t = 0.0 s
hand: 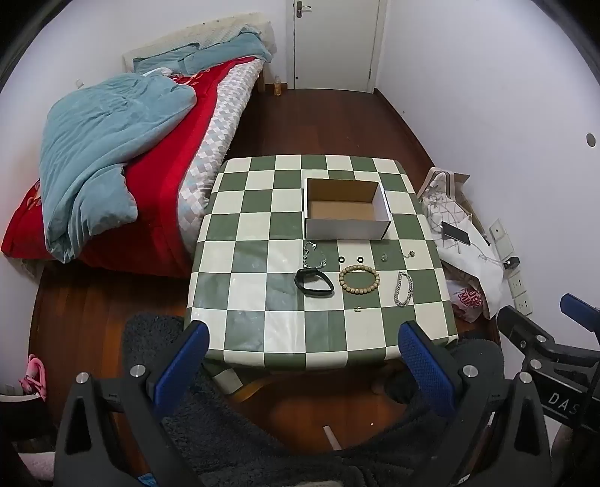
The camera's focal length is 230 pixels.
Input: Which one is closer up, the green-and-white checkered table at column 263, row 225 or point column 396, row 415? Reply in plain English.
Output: The green-and-white checkered table at column 263, row 225 is the nearer one.
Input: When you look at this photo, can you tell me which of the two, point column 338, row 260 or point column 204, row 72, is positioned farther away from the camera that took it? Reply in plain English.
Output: Point column 204, row 72 sits farther back.
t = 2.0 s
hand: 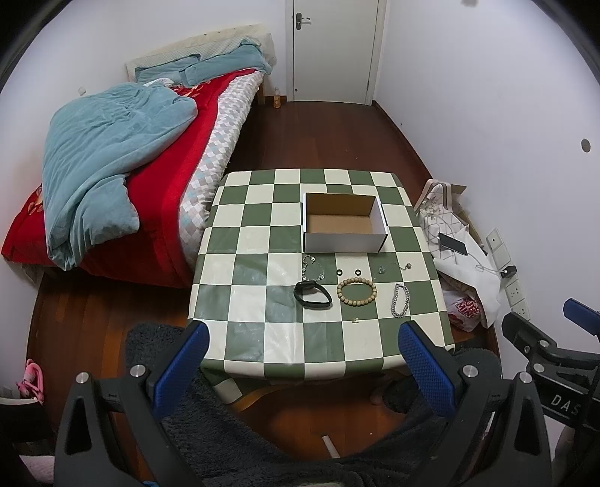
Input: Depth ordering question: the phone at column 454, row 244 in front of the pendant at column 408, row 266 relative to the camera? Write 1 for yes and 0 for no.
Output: 0
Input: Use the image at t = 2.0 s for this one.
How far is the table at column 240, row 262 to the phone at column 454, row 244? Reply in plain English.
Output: Somewhere around 34.5 in.
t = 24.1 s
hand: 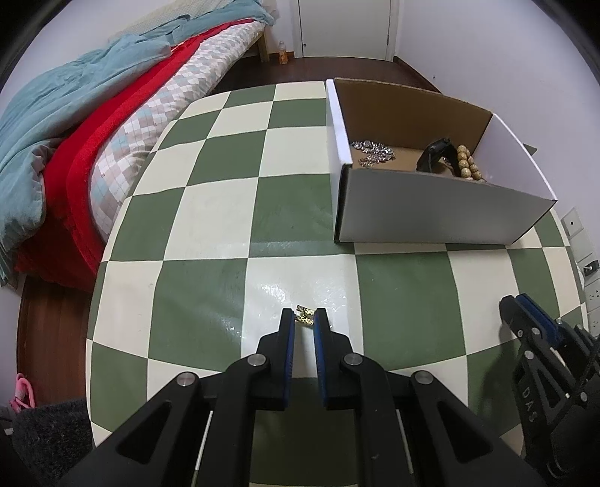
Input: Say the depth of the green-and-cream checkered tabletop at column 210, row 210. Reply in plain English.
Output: I'd estimate 7.3 in.
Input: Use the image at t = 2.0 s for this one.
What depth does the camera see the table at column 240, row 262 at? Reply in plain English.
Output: Somewhere near 20.1 in.
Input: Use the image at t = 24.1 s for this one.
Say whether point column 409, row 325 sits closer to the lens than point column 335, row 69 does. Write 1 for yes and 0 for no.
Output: 1
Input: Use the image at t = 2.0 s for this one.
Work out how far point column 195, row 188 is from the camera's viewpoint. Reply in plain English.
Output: The depth is 24.6 in.
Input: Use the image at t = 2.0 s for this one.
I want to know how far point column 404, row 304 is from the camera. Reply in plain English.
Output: It's 18.1 in away.
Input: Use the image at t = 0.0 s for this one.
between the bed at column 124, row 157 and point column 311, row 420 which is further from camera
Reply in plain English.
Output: Point column 311, row 420 is the farther one.
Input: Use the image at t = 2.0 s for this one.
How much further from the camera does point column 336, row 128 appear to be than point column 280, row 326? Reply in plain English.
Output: 52.1 in behind.
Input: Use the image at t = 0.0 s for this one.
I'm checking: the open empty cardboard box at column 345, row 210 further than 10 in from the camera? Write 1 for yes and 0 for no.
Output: 1
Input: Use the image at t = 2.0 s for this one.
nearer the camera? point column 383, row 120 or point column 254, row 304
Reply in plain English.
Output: Point column 254, row 304 is closer.
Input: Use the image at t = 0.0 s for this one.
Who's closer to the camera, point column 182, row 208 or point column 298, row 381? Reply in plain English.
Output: Point column 182, row 208 is nearer the lens.
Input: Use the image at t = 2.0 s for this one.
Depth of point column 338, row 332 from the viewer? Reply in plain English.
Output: About 16.9 in.
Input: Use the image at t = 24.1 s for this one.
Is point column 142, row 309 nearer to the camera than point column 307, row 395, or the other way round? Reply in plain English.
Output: Point column 307, row 395 sits closer.
